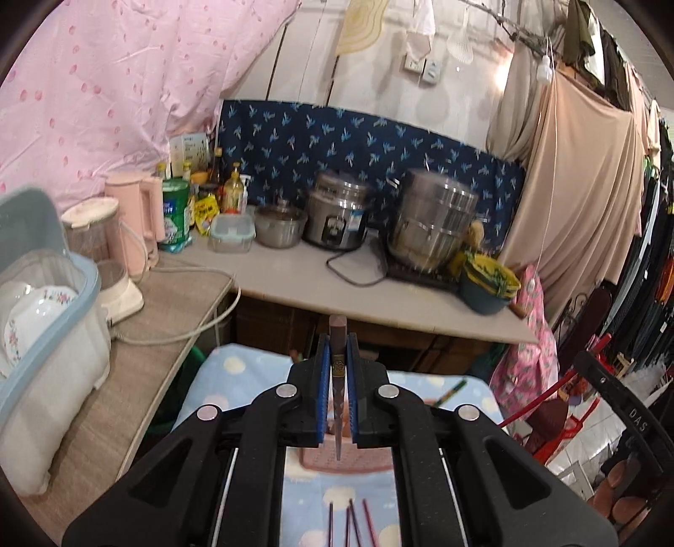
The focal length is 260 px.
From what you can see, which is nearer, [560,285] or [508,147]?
[508,147]

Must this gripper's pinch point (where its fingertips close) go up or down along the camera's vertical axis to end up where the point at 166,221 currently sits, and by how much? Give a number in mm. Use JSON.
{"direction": "up", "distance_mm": 189}

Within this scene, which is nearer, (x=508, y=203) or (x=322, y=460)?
(x=322, y=460)

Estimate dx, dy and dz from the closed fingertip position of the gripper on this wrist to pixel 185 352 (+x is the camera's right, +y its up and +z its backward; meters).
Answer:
(-0.284, -0.113, -0.274)

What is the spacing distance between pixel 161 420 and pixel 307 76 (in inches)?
54.96

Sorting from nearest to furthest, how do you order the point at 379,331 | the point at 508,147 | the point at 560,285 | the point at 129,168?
the point at 129,168 < the point at 379,331 < the point at 508,147 < the point at 560,285

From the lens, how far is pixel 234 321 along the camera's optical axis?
87.9 centimetres

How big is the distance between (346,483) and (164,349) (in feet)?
1.30

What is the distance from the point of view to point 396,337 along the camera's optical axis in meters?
0.86

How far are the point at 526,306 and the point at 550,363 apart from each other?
30.6 cm

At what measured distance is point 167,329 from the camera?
428 millimetres

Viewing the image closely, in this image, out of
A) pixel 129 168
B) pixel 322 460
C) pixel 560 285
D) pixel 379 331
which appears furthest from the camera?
pixel 560 285

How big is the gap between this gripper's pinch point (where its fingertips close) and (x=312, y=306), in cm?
54.4

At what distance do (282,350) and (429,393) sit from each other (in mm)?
592

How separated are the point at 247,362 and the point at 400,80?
1263 millimetres

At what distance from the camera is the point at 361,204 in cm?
88.6

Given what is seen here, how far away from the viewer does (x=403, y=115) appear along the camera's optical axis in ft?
3.36

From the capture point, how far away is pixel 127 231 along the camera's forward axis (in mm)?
437

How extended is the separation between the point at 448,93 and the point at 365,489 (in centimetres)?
146.2

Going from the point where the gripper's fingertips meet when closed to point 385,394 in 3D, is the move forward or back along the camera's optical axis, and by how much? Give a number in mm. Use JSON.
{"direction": "back", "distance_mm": 54}

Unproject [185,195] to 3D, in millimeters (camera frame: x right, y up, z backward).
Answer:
(-456, 232, -651)

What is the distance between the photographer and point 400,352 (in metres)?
1.10

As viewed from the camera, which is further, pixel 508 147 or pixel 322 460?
pixel 508 147

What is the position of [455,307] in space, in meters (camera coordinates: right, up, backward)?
(0.402, -0.119, -0.822)

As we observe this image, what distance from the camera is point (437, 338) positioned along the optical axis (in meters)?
0.89

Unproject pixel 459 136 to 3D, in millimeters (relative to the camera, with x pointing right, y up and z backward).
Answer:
(603, 679, -1053)

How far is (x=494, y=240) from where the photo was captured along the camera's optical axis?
1.05m
